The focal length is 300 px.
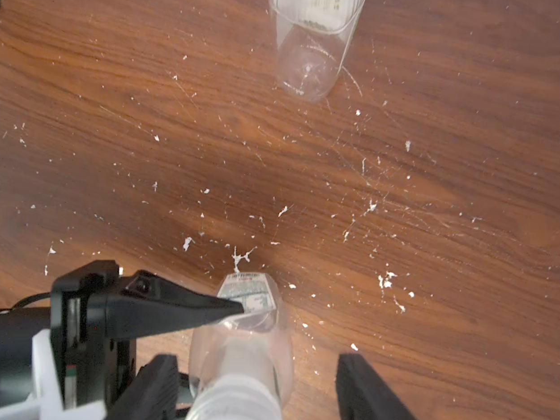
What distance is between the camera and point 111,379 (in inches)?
6.26

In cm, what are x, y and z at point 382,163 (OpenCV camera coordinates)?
(10.3, -4.5, 32.3)

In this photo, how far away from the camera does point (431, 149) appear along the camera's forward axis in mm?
324

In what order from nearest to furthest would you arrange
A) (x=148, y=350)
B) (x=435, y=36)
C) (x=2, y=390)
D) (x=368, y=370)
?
(x=368, y=370) < (x=2, y=390) < (x=148, y=350) < (x=435, y=36)

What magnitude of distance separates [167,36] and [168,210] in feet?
0.619

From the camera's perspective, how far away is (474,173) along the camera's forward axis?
323 mm

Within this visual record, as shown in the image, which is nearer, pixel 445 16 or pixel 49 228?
pixel 49 228

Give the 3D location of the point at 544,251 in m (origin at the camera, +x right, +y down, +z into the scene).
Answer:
(0.247, 0.036, 0.319)

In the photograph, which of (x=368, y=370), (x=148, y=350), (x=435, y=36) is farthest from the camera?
(x=435, y=36)

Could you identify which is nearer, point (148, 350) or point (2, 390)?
point (2, 390)

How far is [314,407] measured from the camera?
304 millimetres

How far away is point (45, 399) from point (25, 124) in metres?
0.349

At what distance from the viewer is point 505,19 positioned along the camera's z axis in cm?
33.6

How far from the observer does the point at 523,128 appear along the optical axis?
0.327 m

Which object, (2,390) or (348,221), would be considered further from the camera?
(348,221)

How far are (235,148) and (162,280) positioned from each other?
0.167 m

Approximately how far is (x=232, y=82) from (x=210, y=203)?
129 mm

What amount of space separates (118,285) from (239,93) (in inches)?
9.14

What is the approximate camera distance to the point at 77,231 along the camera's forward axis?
0.312m

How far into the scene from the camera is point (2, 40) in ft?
1.072

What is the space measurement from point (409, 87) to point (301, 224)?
0.174 meters

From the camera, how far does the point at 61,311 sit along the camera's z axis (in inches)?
5.64

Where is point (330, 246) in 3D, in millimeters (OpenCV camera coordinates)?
(49, 34, 316)
